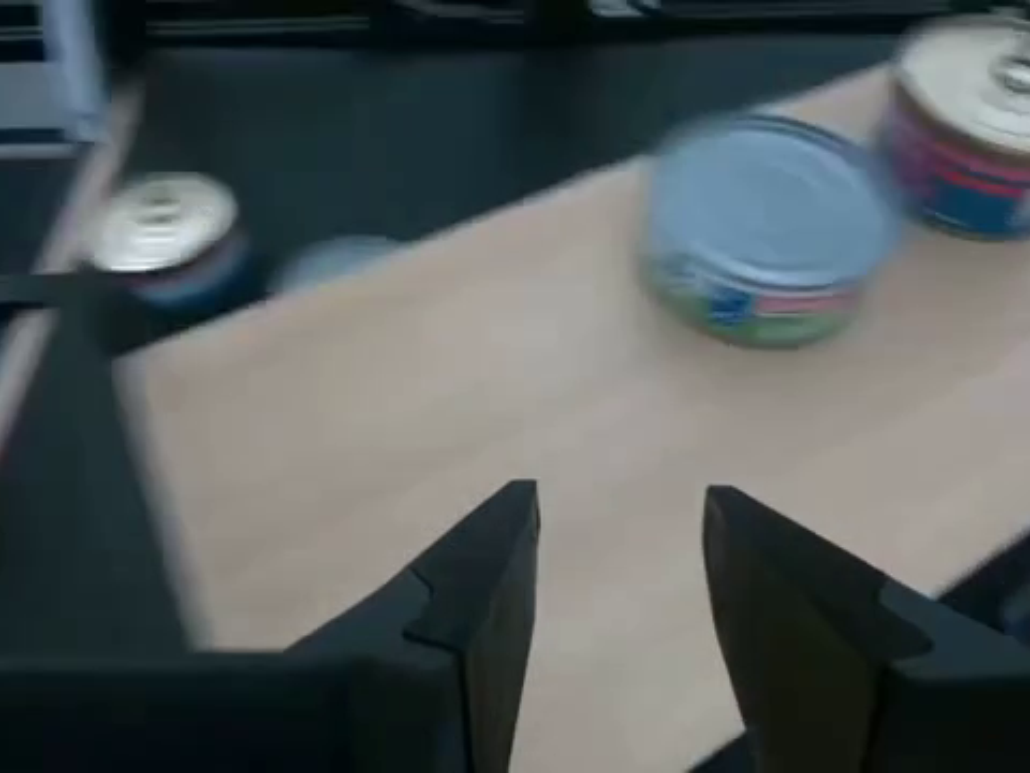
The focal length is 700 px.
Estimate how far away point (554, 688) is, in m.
0.178
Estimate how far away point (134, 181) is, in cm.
49.7
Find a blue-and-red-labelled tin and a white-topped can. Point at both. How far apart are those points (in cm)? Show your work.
Blue-and-red-labelled tin: at (1013, 114), depth ≈ 24.7 cm
White-topped can: at (168, 243), depth ≈ 40.9 cm
Difference in the image plane ≈ 39.6 cm
Depth difference = 40.9 - 24.7 = 16.2 cm
Straight-line distance = √(difference in the image plane² + depth difference²) = √(39.6² + 16.2²) = 42.8 cm
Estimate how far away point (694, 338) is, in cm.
24.0
